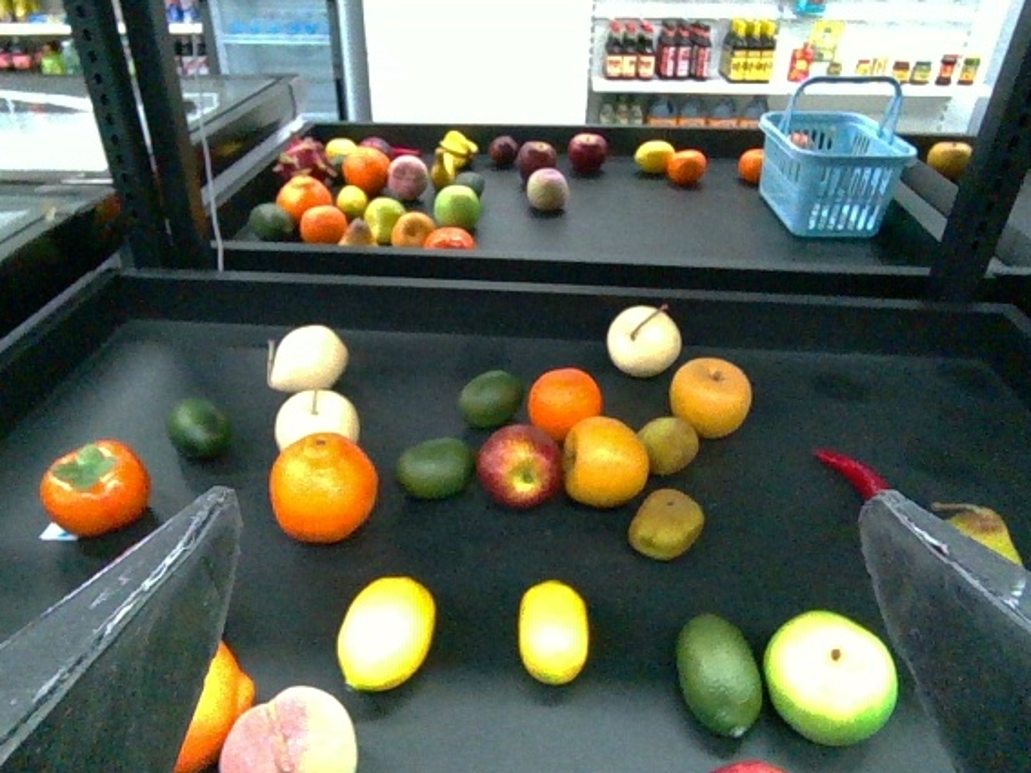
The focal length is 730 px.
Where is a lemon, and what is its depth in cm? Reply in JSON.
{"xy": [386, 632], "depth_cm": 52.9}
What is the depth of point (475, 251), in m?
1.127
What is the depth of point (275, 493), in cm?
65.0
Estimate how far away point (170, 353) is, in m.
0.965
